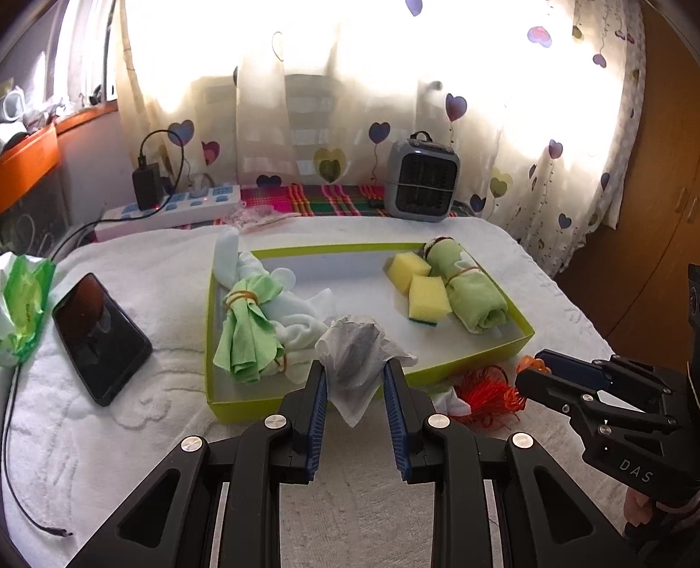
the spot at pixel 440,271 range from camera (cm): 28.1
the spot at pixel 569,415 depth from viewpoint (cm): 10.1
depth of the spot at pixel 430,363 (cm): 22.0
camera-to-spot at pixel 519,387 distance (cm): 13.4
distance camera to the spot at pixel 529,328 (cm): 22.7
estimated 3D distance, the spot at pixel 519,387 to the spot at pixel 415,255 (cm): 18.1
